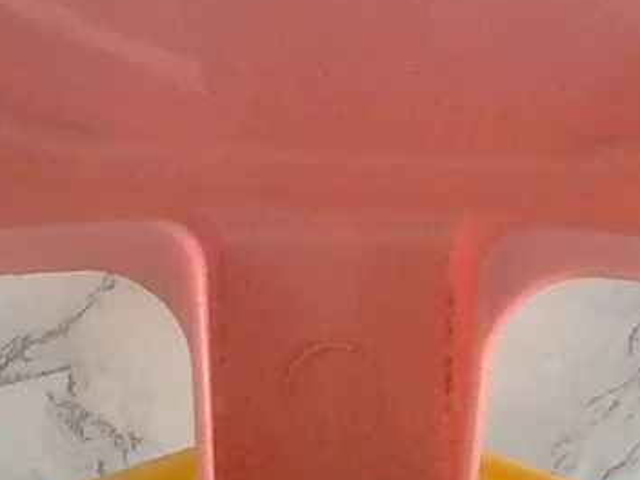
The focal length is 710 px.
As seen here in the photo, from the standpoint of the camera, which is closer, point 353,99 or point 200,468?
point 200,468

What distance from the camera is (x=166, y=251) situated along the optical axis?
0.200 feet

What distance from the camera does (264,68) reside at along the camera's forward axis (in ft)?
0.297

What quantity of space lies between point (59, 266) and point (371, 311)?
2.7 cm

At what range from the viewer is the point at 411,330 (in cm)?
6.2

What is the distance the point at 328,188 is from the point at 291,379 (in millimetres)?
29

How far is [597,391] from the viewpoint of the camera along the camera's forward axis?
0.419 ft

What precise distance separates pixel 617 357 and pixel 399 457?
0.252 feet

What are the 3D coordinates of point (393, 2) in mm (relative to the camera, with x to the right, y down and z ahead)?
(9, -29, 89)

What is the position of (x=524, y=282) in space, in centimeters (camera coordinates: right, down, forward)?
(1.7, 0.4, 6.0)

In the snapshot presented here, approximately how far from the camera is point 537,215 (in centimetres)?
7.7

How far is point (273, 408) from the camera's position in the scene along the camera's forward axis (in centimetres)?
6.3

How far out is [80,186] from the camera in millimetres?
80

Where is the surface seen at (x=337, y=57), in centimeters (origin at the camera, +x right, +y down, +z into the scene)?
(0.2, -2.3, 9.0)

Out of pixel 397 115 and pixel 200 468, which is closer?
pixel 200 468

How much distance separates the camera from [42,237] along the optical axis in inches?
2.40

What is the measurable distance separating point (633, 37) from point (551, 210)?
28mm

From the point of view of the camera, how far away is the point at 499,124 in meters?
0.090

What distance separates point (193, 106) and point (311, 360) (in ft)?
0.139

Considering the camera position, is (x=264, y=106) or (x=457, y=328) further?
(x=264, y=106)
